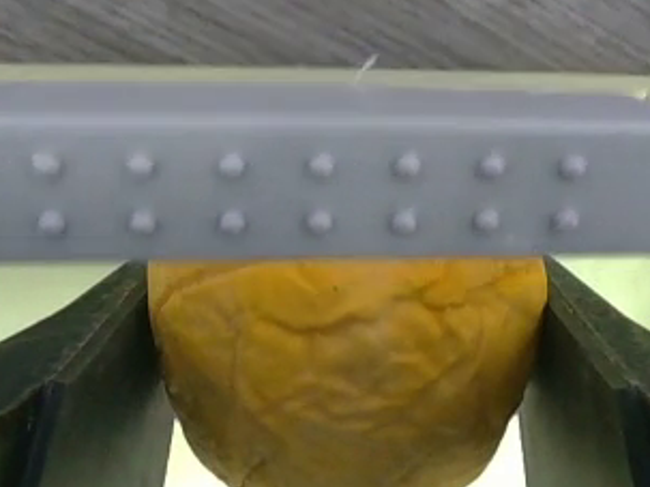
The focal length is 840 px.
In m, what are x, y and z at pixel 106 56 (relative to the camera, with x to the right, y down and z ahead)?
(-0.035, -0.030, 0.135)

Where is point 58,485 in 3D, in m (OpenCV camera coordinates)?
(-0.027, 0.024, 0.087)

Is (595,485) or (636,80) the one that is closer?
(595,485)

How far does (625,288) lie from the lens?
16.2 cm

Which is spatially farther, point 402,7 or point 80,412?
point 402,7

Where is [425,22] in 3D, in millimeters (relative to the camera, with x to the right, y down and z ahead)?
(17, -37, 137)

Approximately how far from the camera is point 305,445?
107 millimetres

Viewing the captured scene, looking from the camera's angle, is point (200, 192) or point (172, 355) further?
point (172, 355)

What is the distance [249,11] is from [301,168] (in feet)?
0.27

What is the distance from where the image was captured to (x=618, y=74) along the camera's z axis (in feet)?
0.48

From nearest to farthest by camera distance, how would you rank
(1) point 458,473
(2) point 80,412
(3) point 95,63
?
(2) point 80,412, (1) point 458,473, (3) point 95,63

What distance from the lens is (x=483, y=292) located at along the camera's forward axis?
0.11 meters

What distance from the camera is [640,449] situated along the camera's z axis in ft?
0.26

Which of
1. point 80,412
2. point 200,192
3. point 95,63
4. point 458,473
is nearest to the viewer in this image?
point 200,192

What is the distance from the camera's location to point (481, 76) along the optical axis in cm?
14.2

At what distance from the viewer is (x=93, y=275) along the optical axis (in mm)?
151

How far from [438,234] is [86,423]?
0.05m

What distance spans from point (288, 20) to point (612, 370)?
3.00 inches

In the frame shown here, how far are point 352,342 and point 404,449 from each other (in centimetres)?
1.6

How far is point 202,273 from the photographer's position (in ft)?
0.35

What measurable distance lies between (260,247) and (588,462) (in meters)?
0.06

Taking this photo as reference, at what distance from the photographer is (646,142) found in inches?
2.40
